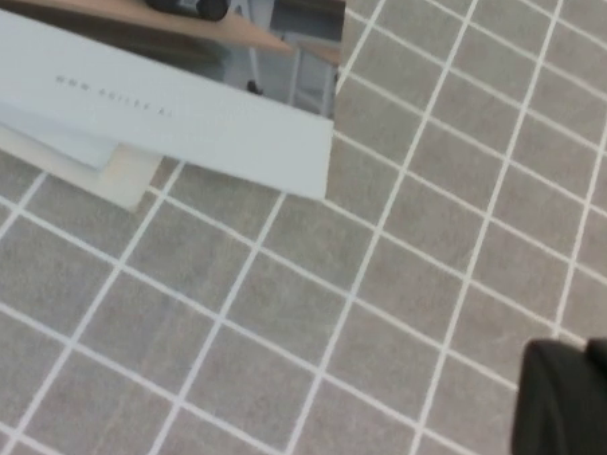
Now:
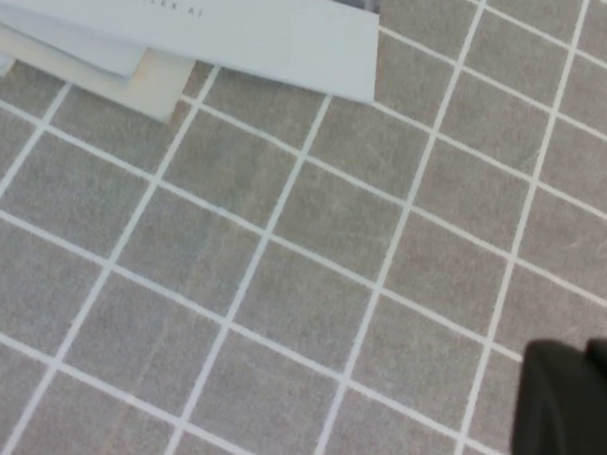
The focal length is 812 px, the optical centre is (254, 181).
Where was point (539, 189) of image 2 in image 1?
[471, 286]
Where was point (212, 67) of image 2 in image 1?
[178, 163]
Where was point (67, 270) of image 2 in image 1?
[32, 347]
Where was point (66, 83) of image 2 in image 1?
[42, 172]
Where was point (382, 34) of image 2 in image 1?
[335, 138]
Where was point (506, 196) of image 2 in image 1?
[442, 291]
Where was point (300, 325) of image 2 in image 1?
[246, 406]
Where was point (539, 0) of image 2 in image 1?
[478, 113]
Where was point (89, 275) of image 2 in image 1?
[52, 353]
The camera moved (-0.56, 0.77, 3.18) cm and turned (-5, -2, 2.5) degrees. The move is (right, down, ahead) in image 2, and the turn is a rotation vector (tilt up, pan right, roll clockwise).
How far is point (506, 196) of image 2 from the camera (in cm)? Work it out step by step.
Match in image 1: (442, 291)
Lens distortion: small
With the camera's turn undone = (442, 291) rotated by (5, 2, -2.5) degrees = (474, 211)
Shift in x = 474 - 506 = -32 px
Pixels from centre = 474 - 254 = 220 px
Depth = (focal length · move right - pixels from centre · move ahead) / shift = (812 · (-0.56) - 220 · 3.18) / (-32) = (-454.72 - 699.6) / (-32) = -1154.32 / (-32) = 36.1 cm
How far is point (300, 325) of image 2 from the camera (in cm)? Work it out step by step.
Match in image 1: (246, 406)
Lens distortion: small
With the camera's turn undone = (246, 406) rotated by (5, 2, -2.5) degrees = (282, 331)
Shift in x = 282 - 300 = -18 px
Pixels from centre = 282 - 254 = 28 px
Depth = (focal length · move right - pixels from centre · move ahead) / shift = (812 · (-0.56) - 28 · 3.18) / (-18) = (-454.72 - 89.04) / (-18) = -543.76 / (-18) = 30.2 cm
